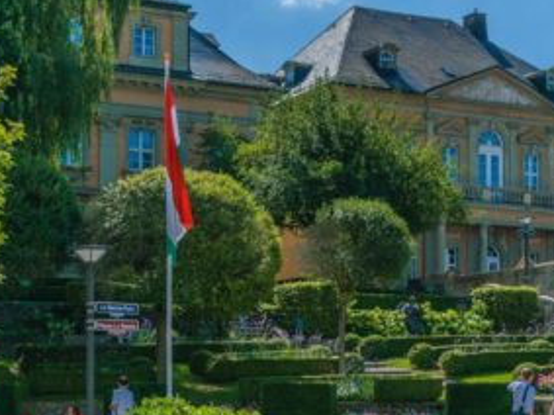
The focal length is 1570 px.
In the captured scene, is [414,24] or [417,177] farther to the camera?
[414,24]

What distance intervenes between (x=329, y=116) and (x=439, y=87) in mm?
14336

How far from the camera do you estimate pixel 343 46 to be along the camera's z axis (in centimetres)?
6895

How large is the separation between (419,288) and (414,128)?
21.1ft

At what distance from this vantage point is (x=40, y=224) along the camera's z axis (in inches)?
1415

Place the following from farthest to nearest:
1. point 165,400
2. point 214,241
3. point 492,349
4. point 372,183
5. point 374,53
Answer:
1. point 374,53
2. point 372,183
3. point 492,349
4. point 214,241
5. point 165,400

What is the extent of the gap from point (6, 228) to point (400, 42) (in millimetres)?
38633

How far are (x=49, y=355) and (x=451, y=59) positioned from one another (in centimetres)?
3920

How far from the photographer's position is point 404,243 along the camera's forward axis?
43401 millimetres

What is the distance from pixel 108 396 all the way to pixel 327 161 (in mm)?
23566

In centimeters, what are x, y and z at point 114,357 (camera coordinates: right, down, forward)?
(-393, 362, 3781)

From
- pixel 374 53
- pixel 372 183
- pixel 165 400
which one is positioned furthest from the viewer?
pixel 374 53

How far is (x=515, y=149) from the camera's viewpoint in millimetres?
70715

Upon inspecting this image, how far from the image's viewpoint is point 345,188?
5357 cm

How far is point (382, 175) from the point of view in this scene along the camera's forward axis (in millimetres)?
54093

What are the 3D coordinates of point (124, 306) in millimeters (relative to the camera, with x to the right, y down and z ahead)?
(-2295, 1486, 23508)

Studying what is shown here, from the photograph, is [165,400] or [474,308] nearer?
[165,400]

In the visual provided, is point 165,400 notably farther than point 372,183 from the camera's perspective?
No

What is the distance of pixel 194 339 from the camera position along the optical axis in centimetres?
4289

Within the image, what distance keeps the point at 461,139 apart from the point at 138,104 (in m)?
15.6

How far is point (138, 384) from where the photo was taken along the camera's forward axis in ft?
102

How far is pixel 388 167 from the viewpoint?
5417cm

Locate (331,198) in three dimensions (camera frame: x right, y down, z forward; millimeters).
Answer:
(1855, -296, 53145)
